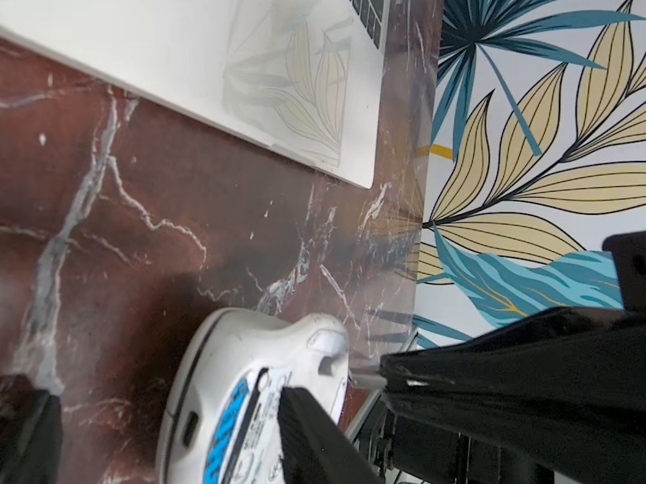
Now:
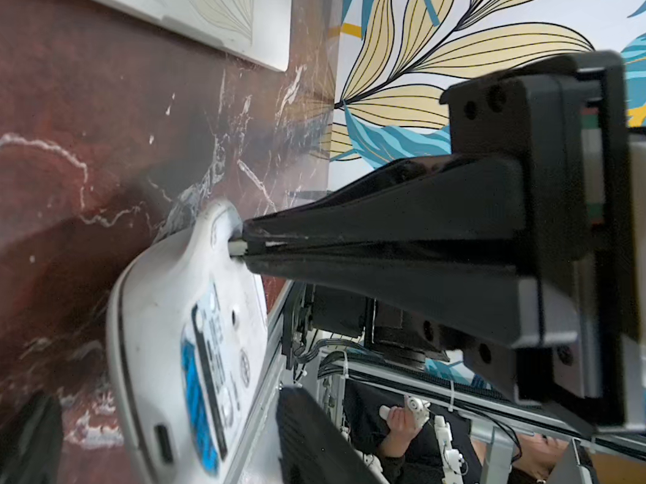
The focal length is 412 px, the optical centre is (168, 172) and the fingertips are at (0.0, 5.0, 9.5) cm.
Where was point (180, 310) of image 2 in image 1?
[251, 358]
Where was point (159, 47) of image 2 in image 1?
[264, 164]
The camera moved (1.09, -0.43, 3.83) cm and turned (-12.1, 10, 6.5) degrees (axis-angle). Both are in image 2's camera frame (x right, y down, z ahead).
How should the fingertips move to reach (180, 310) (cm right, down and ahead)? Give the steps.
In image 1: (251, 358)
Lens distortion: small, but non-square pixels can throw off triangulation
Estimated depth ≈ 10.4 cm
Right of the camera ≈ 0.3 cm
Down from the camera ≈ 3.3 cm
Offset = (right, down, depth) - fingertips = (0.3, 3.3, 10.4) - (0.0, 5.0, 9.5) = (0.3, -1.7, 0.9) cm
If I closed now, would that point be between the fingertips? no
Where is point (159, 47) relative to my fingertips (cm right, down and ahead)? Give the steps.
In image 1: (264, 164)
Lens distortion: small
Without the rotation = (264, 164) rotated by (12.1, -10, -6.5) degrees = (186, 70)
Shift in x = 186 - 159 = 27 px
Pixels from centre = 186 - 168 = 18 px
Depth = (focal length · move right - pixels from centre · move ahead) / shift = (412 · 1.09 - 18 · 3.83) / 27 = (449.08 - 68.94) / 27 = 380.14 / 27 = 14.1 cm
Right of the camera ≈ -0.3 cm
Down from the camera ≈ -4.0 cm
Offset = (right, down, depth) - fingertips = (-0.3, -4.0, 14.1) - (0.0, 5.0, 9.5) = (-0.3, -9.0, 4.6) cm
If I closed now, would that point be between the fingertips? no
